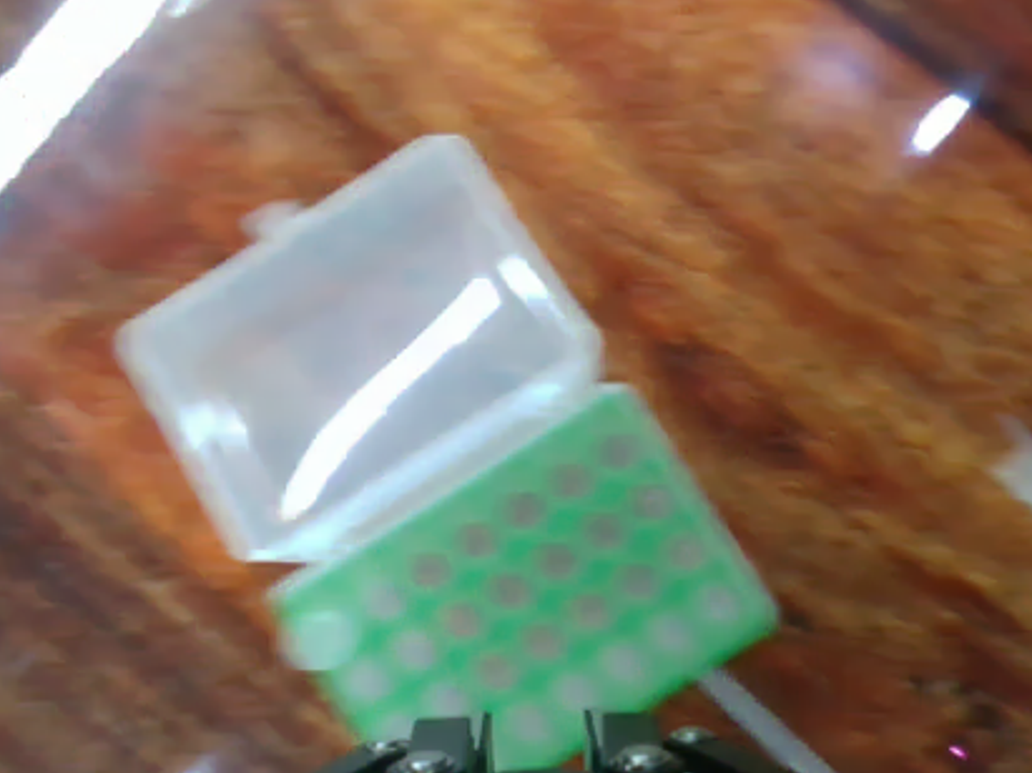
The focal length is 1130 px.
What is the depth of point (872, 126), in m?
0.46
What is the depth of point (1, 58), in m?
0.46
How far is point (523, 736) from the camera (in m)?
0.33
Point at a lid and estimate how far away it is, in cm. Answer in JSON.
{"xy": [377, 350], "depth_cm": 46.4}
